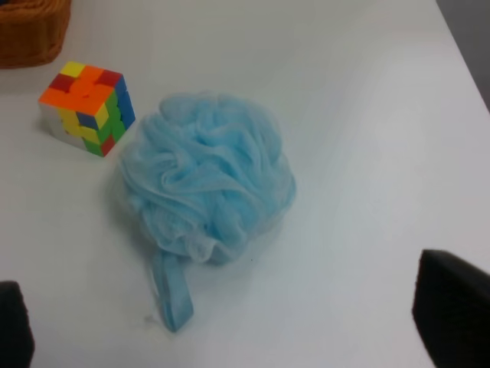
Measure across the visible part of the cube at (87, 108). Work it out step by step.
Actual size: about 7.3 cm
Endpoints: (62, 140), (116, 72)
Size in the image = sqrt((116 - 62)^2 + (140 - 72)^2) = 87 px
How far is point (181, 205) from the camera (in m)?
0.290
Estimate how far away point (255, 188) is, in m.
0.298
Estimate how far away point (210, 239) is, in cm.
29.1
